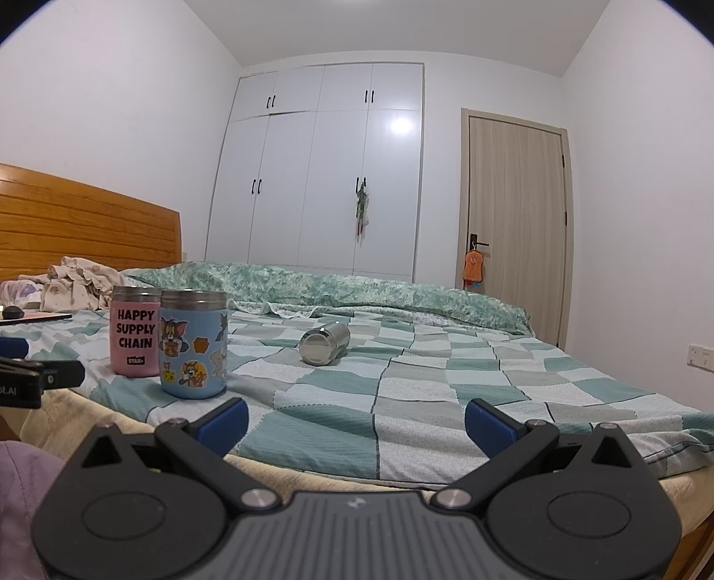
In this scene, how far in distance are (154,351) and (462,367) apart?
49.0cm

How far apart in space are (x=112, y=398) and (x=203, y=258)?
8.644 ft

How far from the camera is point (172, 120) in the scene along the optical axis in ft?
5.972

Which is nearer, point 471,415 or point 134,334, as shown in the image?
point 471,415

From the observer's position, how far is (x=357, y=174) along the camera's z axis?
234.6 centimetres

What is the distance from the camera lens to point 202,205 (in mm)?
2446

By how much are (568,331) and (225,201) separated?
297.3cm

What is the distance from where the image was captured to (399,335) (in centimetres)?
91.9

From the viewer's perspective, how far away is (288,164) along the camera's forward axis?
2.424 meters

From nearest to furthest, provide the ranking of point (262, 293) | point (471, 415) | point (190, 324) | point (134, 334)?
point (471, 415) → point (190, 324) → point (134, 334) → point (262, 293)

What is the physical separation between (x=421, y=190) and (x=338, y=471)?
238.4cm

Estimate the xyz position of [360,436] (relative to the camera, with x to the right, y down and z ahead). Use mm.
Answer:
(1, 94, 262)

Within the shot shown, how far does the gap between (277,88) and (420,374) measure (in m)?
3.015

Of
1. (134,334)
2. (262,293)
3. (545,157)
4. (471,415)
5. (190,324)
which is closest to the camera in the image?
(471,415)

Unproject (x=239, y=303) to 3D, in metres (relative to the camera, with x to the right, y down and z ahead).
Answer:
(-0.442, -0.069, 1.165)

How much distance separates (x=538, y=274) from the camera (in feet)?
7.172

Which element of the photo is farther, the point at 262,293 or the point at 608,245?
the point at 608,245

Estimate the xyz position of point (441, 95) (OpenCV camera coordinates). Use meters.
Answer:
(0.667, -1.859, 2.200)

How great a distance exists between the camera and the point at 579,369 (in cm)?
52.1

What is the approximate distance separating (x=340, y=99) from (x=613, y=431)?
2.954 metres

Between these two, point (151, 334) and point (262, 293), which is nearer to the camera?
point (151, 334)

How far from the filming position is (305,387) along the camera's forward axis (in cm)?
39.5

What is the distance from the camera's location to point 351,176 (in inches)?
92.71
